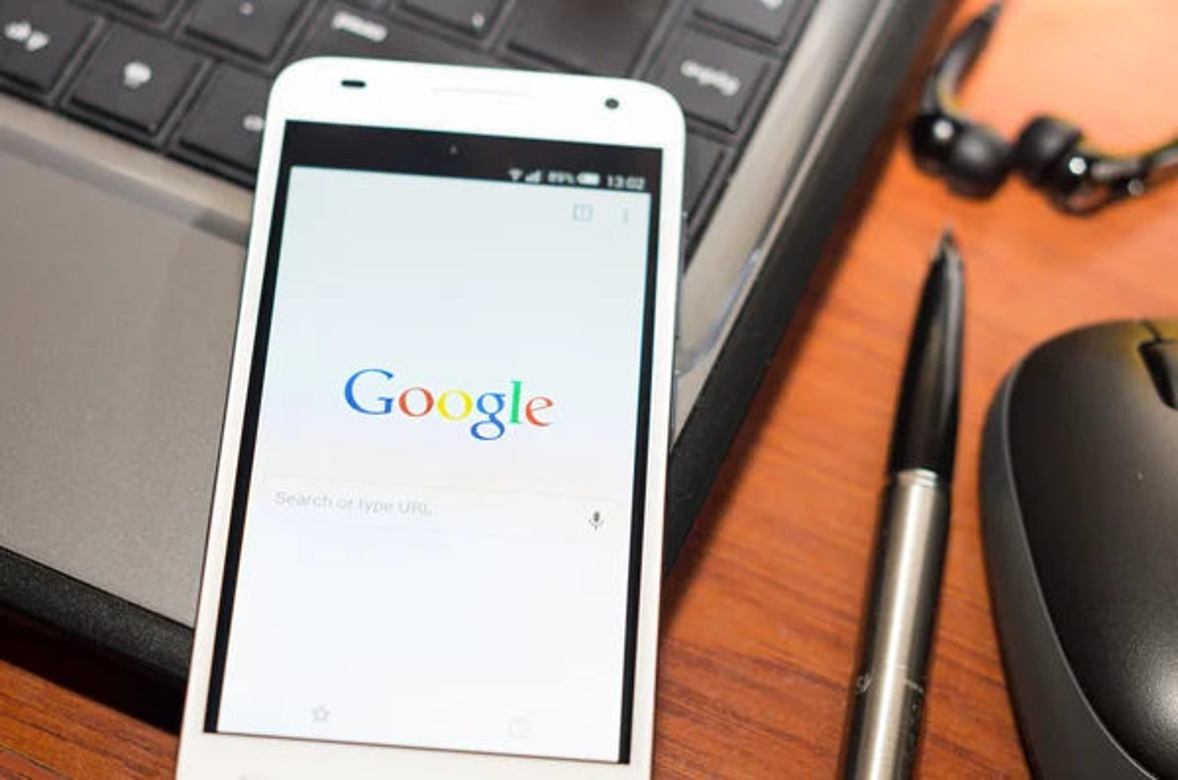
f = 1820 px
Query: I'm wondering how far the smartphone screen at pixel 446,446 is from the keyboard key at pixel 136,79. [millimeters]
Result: 76
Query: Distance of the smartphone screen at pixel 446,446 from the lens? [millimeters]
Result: 264
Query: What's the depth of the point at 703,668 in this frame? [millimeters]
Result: 272
